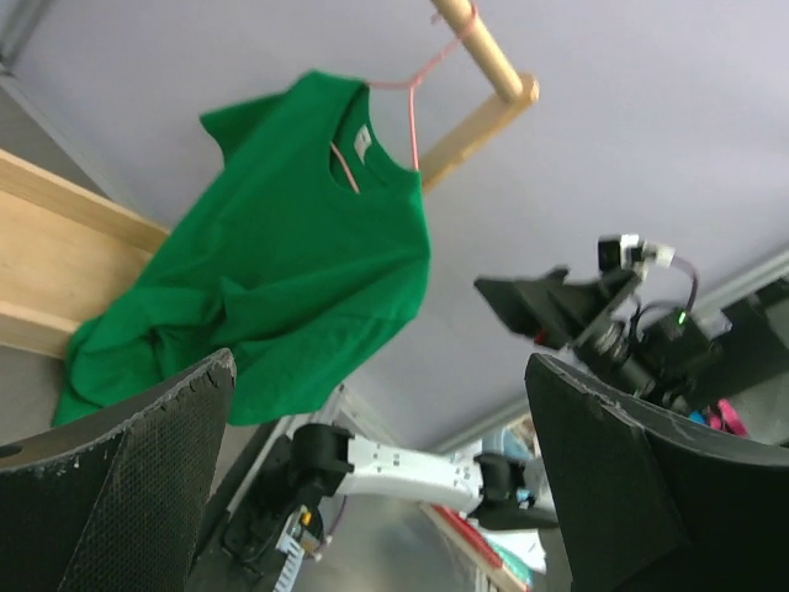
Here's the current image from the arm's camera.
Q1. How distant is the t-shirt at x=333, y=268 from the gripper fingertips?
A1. 12.9 inches.

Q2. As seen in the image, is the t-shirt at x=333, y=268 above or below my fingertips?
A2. Above.

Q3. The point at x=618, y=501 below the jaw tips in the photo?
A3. Yes.

